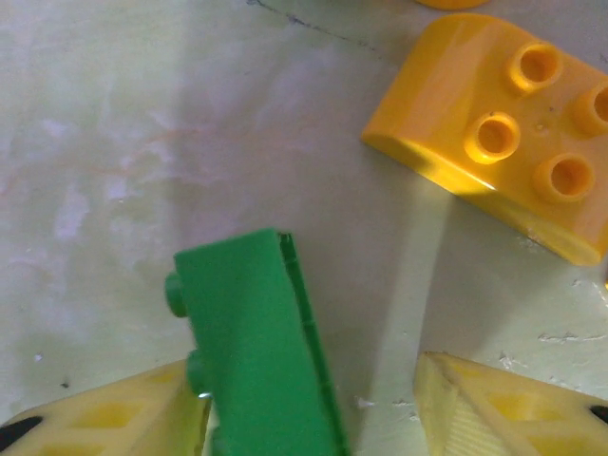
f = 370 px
Query: Seen from my wrist camera, is the yellow brick located at 499,133 above or below my line, and how far? No need to be exact.
Result: Nudge it 58mm up.
Query: The green brick located at 252,332 is to the right of the end effector, true?
Result: No.
Query: Approach-axis distance from fingertips to the yellow brick located at 499,133, please. No need to be exact.
Result: About 6mm along the axis.
